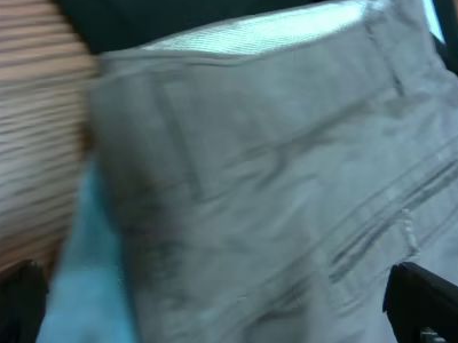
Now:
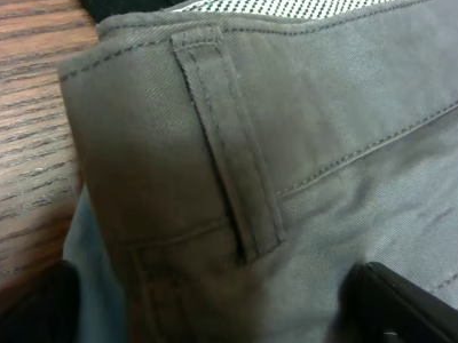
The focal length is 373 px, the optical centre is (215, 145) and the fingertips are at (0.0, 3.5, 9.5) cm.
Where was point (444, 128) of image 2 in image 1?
[330, 127]
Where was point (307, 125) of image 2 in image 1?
[240, 124]
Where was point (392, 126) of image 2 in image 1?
[297, 126]
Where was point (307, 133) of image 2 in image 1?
[240, 129]
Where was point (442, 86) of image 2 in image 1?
[332, 100]
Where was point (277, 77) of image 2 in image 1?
[220, 94]
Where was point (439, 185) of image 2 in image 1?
[328, 164]
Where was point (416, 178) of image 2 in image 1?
[312, 159]
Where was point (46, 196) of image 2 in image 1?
[58, 174]
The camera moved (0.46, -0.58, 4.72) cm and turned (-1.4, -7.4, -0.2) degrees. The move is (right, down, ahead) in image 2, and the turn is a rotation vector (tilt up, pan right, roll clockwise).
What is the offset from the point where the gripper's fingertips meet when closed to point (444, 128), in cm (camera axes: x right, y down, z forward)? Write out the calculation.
Same point in image 1: (330, 127)
Lens distortion: small
Corrected for the turn = (330, 127) rotated by (1.4, 7.4, 0.2) degrees = (386, 117)
Parallax in x = 386 − 444 = -58 px
Pixels from centre = 386 − 215 = 171 px
Depth = (focal length × move right − pixels from centre × move ahead) / parallax = (373 × 0.46 − 171 × 4.72) / (-58) = (171.58 − 807.12) / (-58) = -635.54 / (-58) = 11.0 cm
Right of the camera = (x − centre x) × depth / focal length = (444 − 215) × 11.0 / 373 = 6.8 cm
Down from the camera = (y − centre y) × depth / focal length = (128 − 145) × 11.0 / 373 = -0.5 cm
From the fingertips = (right, down, depth) − fingertips = (6.8, -0.5, 11.0) − (0.0, 3.5, 9.5) = (6.8, -4.0, 1.5) cm
Is that point where the fingertips would close? no
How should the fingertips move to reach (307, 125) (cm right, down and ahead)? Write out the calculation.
Same point in image 1: (240, 124)
Lens distortion: small
Corrected for the turn = (240, 124) rotated by (1.4, 7.4, 0.2) degrees = (289, 115)
Parallax in x = 289 − 307 = -18 px
Pixels from centre = 289 − 215 = 74 px
Depth = (focal length × move right − pixels from centre × move ahead) / parallax = (373 × 0.46 − 74 × 4.72) / (-18) = (171.58 − 349.28) / (-18) = -177.7 / (-18) = 9.9 cm
Right of the camera = (x − centre x) × depth / focal length = (307 − 215) × 9.9 / 373 = 2.4 cm
Down from the camera = (y − centre y) × depth / focal length = (125 − 145) × 9.9 / 373 = -0.5 cm
From the fingertips = (right, down, depth) − fingertips = (2.4, -0.5, 9.9) − (0.0, 3.5, 9.5) = (2.4, -4.0, 0.4) cm
Is that point where the fingertips would close? no
